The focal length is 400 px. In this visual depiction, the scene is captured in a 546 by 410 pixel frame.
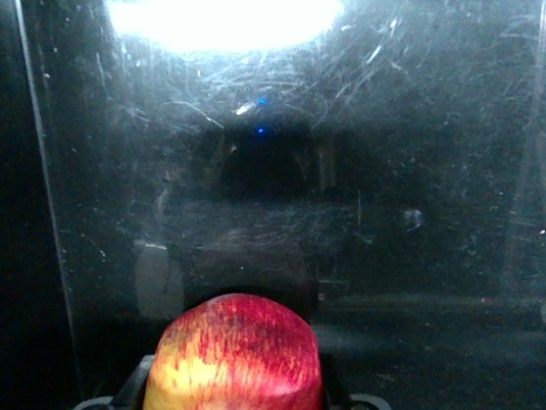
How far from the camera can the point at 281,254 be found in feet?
0.555

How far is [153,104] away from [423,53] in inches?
3.99

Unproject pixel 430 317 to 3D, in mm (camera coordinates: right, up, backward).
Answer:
(71, -51, -177)

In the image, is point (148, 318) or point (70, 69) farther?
point (148, 318)

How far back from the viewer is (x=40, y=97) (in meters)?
0.150

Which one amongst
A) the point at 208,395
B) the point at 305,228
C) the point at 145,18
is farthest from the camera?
the point at 305,228

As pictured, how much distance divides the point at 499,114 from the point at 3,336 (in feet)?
0.662

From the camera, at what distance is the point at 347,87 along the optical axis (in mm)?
150

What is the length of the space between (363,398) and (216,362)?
60 millimetres

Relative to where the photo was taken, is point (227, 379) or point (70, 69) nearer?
point (227, 379)

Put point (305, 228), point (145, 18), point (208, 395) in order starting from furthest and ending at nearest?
point (305, 228)
point (145, 18)
point (208, 395)

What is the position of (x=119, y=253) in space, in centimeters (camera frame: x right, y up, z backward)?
(-6.7, -2.1, -16.9)

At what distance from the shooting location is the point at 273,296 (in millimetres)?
175

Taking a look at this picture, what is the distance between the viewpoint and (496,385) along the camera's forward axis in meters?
0.187

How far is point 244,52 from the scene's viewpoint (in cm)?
14.6

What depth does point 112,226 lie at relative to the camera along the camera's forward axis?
0.166 meters

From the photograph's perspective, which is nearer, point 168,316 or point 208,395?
point 208,395

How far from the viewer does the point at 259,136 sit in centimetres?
15.5

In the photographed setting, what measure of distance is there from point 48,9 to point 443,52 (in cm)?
14.2

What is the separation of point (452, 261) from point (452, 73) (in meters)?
0.076

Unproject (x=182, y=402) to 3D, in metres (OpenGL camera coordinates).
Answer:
(-0.028, -0.061, -0.119)

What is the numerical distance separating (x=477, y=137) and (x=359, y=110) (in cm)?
4.6

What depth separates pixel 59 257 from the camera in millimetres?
169
